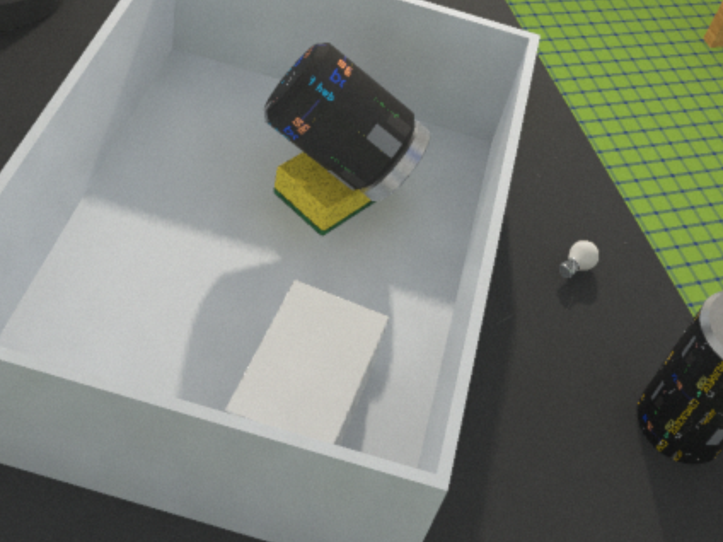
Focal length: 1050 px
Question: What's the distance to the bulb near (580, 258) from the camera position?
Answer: Around 0.806 m.

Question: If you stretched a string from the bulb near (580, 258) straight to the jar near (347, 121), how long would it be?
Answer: Somewhere around 0.219 m.

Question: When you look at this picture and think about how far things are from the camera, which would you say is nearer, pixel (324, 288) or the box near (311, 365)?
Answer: The box near (311, 365) is closest.

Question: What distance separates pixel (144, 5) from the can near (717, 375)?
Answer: I'd say 0.484 m.

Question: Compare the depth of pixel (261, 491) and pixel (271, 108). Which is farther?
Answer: My answer is pixel (271, 108).

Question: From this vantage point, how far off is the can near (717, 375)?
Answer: Its depth is about 0.651 m.

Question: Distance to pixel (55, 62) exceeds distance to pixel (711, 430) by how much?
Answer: Looks like 0.180 m.

